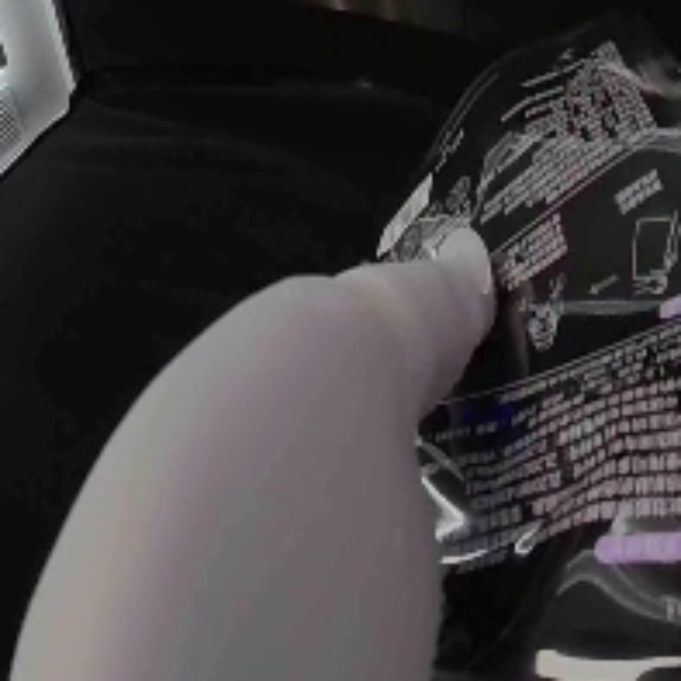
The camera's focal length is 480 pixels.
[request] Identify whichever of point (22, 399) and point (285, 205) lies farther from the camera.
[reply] The farther one is point (285, 205).
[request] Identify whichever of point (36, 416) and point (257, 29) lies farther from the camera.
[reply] The farther one is point (257, 29).
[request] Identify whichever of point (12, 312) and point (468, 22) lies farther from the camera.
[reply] The farther one is point (468, 22).
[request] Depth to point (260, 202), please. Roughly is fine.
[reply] Somewhere near 1.03 metres.
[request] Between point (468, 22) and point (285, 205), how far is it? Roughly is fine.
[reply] 0.58 metres or so.
